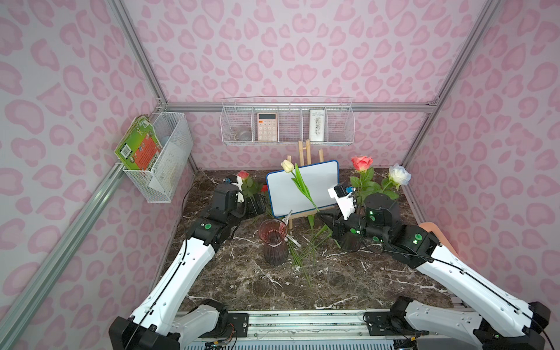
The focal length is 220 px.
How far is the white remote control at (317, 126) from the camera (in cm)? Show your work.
Endpoints: (317, 109), (317, 142)
True size ≈ 13.6 cm
Size in pixels = 142 - 109 = 33 px
Depth = focal length × true size / size in pixels = 220 × 13.6 / 33 = 90.7 cm
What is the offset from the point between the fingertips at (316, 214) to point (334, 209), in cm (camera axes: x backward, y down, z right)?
4.3, -2.0, 4.5
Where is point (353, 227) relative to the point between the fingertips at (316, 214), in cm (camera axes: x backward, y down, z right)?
9.5, 2.1, 7.9
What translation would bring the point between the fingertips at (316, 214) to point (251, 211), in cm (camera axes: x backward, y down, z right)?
-1.8, -0.7, -19.8
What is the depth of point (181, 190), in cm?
115.5
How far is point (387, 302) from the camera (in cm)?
79.5
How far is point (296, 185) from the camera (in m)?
0.68
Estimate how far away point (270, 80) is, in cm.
91.2
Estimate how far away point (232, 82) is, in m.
0.91
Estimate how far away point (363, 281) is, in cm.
84.2
